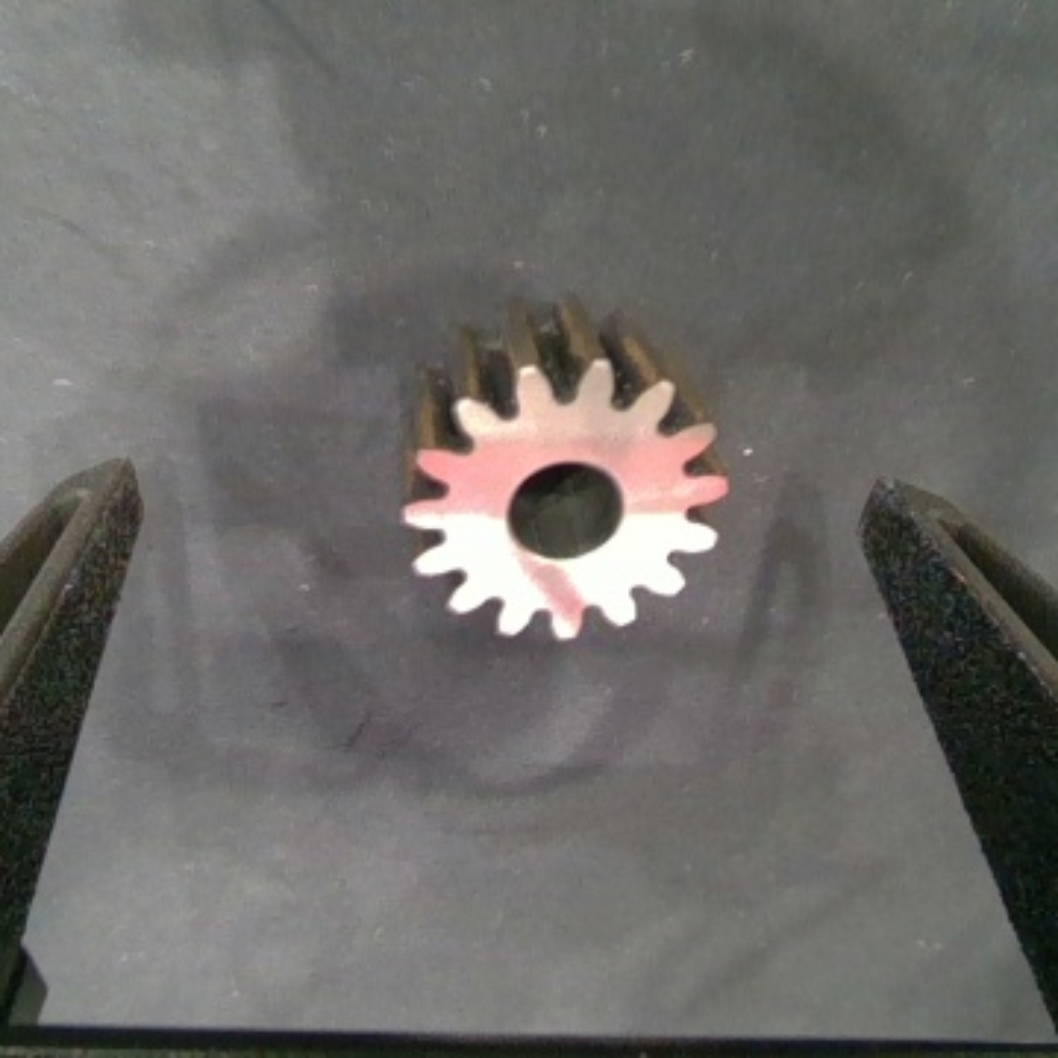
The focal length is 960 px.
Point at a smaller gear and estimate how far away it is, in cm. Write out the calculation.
Pixel: (562, 459)
Endpoints: (413, 452), (726, 488)
Size in pixels = √((726 − 413)² + (488 − 452)²) = 315 px
True size ≈ 4.2 cm
Distance = focal length × true size ÷ size in pixels = 960 × 4.2 ÷ 315 = 12.8 cm
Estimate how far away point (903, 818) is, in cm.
20.0
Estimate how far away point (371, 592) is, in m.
0.165
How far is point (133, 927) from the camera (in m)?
0.211
